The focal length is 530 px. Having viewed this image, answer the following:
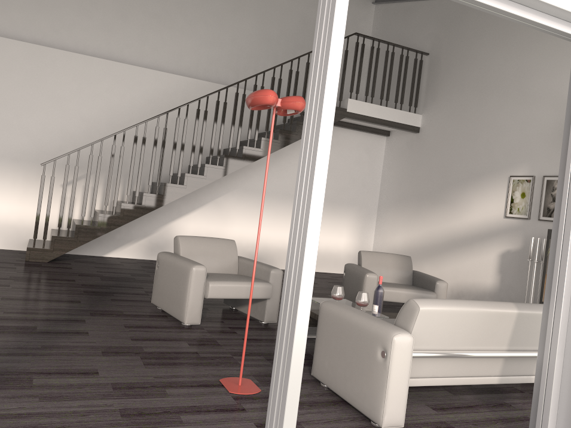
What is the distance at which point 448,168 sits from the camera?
850cm

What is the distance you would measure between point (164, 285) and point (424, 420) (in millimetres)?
2661

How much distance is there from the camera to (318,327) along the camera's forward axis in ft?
11.5

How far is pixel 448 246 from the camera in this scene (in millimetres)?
8315

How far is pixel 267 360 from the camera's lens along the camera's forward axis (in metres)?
3.88

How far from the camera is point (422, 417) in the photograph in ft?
10.3

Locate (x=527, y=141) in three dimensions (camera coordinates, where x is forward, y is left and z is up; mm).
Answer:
(7146, -3256, 981)

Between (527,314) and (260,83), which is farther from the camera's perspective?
(260,83)

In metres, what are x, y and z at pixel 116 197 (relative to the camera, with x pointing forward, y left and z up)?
(7.24, 2.32, 0.23)

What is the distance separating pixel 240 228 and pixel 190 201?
0.98 m

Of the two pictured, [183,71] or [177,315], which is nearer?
[177,315]

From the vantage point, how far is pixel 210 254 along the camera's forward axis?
523cm

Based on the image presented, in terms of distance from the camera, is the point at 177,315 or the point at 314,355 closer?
the point at 314,355

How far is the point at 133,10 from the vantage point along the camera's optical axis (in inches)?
356

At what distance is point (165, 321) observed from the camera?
4614 millimetres

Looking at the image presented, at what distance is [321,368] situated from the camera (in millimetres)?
3427

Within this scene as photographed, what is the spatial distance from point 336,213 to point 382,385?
705 centimetres

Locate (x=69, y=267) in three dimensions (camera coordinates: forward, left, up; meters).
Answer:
(6.78, 2.76, -0.68)

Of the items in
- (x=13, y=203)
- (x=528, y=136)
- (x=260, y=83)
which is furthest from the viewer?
(x=260, y=83)

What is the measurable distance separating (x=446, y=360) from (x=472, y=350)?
0.59ft

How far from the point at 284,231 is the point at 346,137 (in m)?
2.10

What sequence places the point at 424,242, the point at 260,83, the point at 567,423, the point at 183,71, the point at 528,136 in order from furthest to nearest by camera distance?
the point at 260,83
the point at 183,71
the point at 424,242
the point at 528,136
the point at 567,423

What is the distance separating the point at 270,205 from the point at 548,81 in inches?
184
